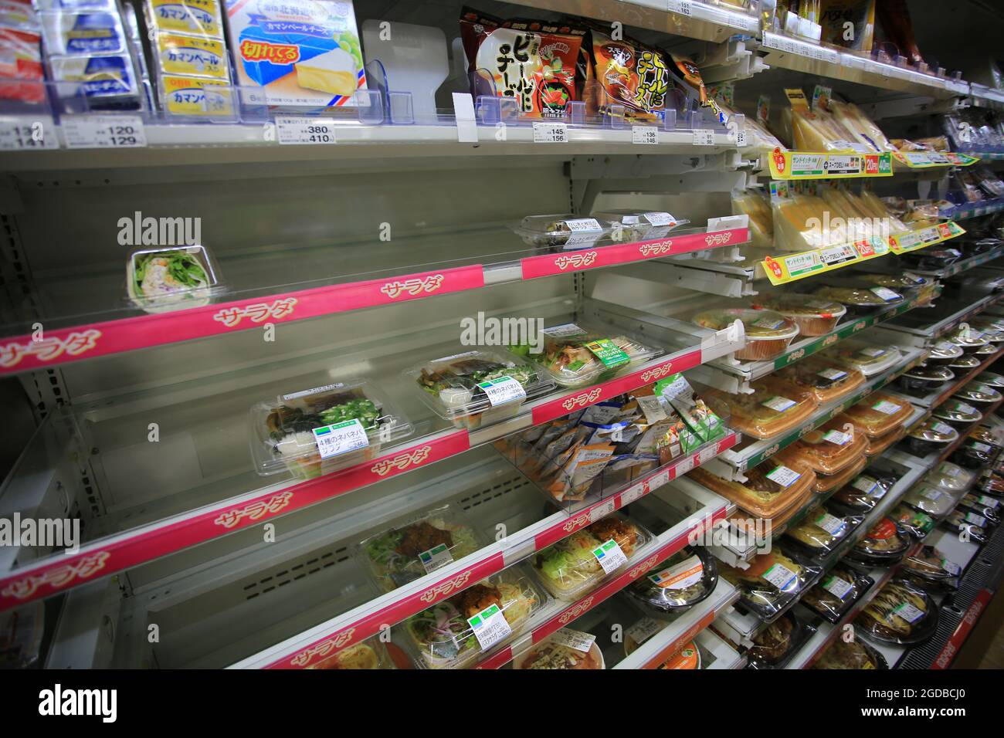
Tell me how far into the scene the prepared meal container @ <323, 428> sits, measured from the camera. Measure in cm. Round it. Say it as you would aloud.
Answer:
fifty-nine centimetres
Longest dimension, the prepared meal container @ <323, 428> vs the white price tag @ <103, 132>: which is greater?
Answer:
the prepared meal container
Estimate how far from the lens the white price tag @ <103, 132> is. Measure in cm. Round it. Say it as you would aloud.
Answer:
forty-two centimetres
